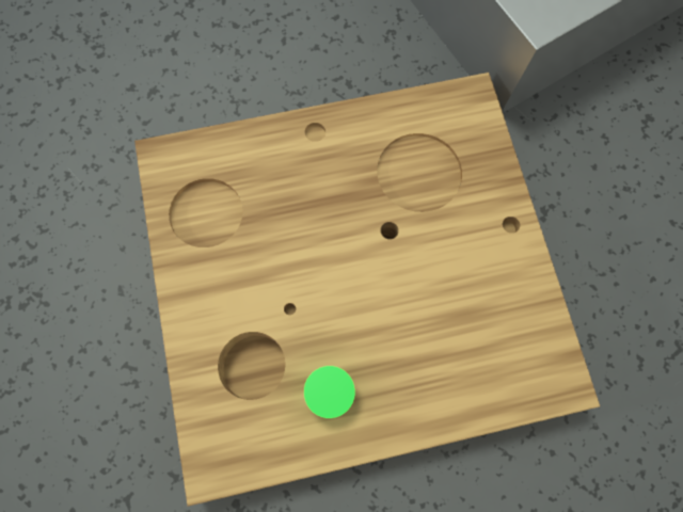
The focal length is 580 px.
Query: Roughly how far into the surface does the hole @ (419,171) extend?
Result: 0.3 centimeters
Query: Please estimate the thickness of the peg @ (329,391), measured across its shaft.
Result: 2.2 centimeters
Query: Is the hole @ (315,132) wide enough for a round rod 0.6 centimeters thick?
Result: yes
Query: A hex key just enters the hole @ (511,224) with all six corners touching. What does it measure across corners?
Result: 0.9 centimeters
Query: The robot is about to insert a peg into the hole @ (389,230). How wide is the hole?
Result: 0.9 centimeters
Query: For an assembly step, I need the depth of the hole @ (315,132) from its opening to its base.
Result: 0.4 centimeters
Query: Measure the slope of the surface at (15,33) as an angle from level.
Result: 0 deg
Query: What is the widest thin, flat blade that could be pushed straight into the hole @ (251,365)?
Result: 3.2 centimeters
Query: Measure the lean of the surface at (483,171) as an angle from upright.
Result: 90 deg
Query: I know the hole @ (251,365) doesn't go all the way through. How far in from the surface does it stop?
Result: 1.6 centimeters
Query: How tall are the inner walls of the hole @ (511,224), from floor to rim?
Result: 0.8 centimeters
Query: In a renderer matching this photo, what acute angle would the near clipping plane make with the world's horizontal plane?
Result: 16 deg
